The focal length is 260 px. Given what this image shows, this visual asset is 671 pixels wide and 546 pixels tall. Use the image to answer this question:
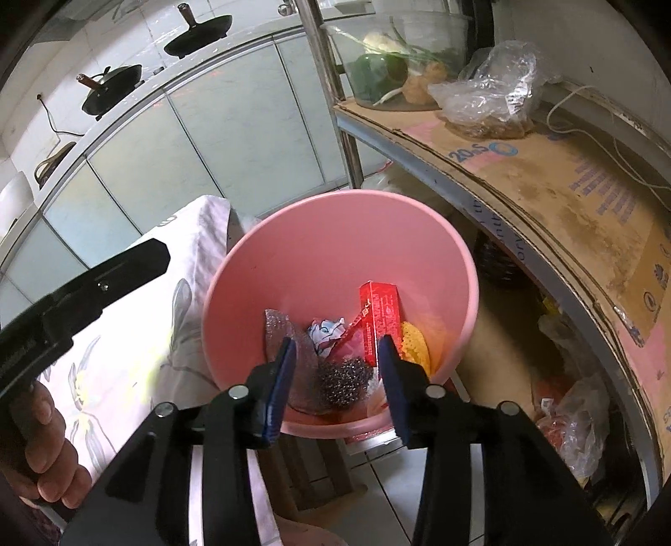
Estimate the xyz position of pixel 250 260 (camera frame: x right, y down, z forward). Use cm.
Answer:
(-8.9, -1.6, 25.8)

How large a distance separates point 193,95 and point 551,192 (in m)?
0.956

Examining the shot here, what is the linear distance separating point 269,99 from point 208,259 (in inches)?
29.59

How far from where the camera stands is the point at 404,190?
0.441 metres

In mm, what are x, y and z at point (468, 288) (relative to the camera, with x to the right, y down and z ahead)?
(89, 8, 158)

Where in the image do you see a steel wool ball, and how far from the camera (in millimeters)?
(344, 382), 272 millimeters

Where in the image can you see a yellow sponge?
[413, 340]

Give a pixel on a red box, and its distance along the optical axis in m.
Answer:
(381, 321), 0.306 m

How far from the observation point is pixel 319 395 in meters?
0.281

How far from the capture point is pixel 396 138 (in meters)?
0.274

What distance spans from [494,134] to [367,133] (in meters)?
0.196

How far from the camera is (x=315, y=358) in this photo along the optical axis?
32.4cm

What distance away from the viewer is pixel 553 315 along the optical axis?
13.23 inches

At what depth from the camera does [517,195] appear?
16.0 centimetres

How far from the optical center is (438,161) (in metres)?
0.225

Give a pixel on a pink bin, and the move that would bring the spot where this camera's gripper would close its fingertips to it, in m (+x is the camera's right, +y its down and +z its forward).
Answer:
(335, 234), offset (-0.002, -0.083, 0.158)

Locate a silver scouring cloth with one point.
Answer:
[283,332]

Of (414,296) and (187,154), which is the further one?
(187,154)

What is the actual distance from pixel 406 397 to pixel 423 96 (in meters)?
0.377

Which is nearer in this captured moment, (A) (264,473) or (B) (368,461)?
(A) (264,473)

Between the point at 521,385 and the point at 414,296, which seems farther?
the point at 521,385

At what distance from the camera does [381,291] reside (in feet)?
1.054
